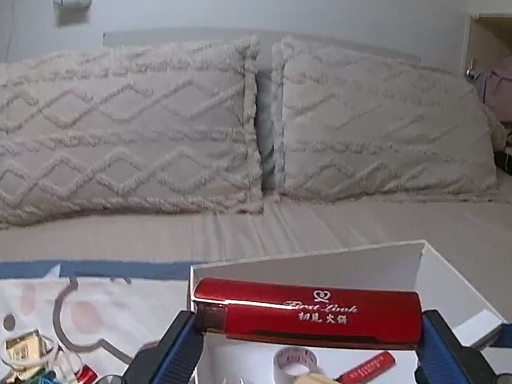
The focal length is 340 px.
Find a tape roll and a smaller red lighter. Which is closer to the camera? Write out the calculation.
Tape roll: at (292, 356), depth ≈ 32.7 cm
Smaller red lighter: at (331, 316), depth ≈ 10.7 cm
Depths: 10.7 < 32.7
Answer: smaller red lighter
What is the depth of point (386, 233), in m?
0.653
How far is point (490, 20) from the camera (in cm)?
103.2
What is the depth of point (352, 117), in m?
0.731
